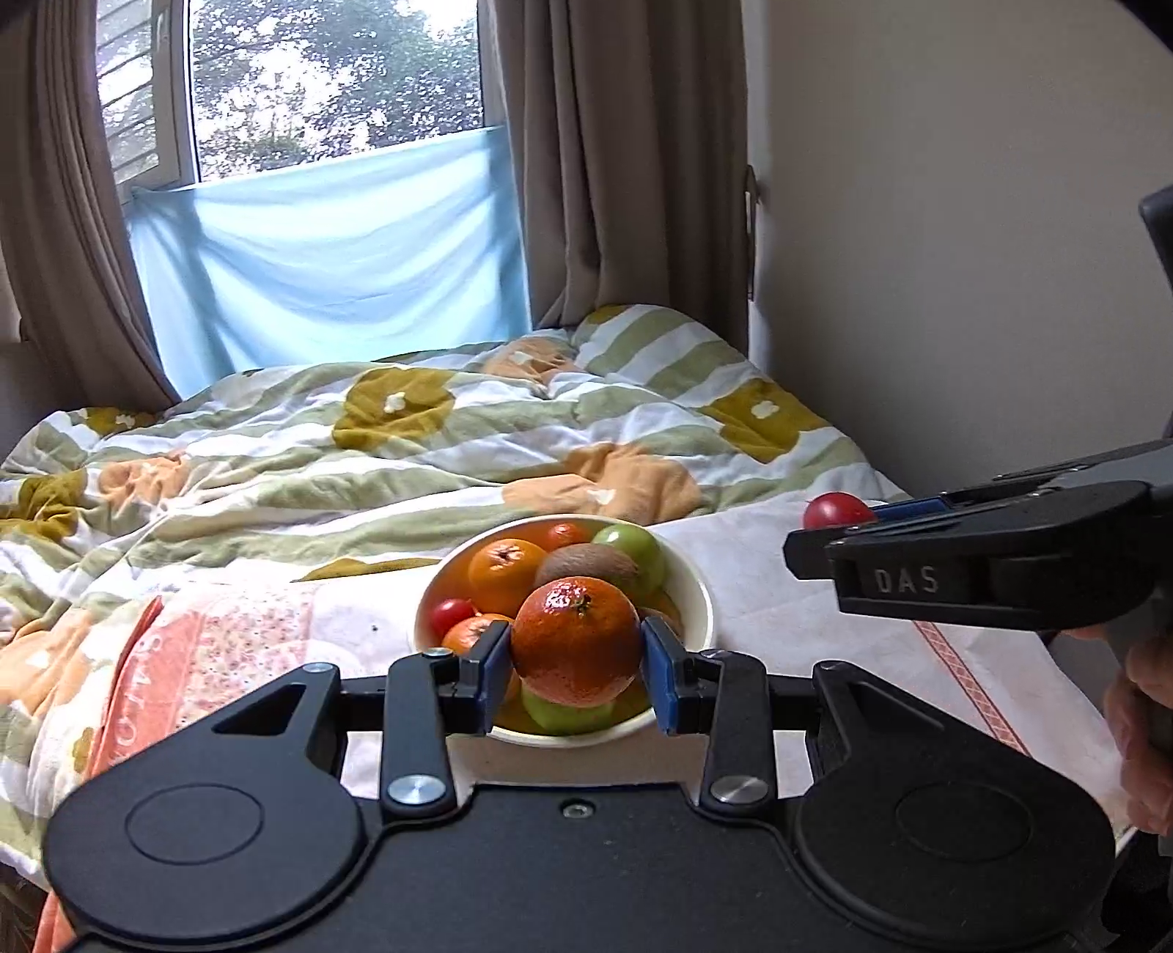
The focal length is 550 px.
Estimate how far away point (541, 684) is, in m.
0.135
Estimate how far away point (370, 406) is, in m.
1.018
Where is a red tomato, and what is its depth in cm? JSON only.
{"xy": [454, 610], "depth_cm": 35.6}
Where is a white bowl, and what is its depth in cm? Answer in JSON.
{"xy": [686, 587], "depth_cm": 37.6}
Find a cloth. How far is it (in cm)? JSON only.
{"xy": [624, 97], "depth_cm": 101.6}
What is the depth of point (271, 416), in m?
1.064
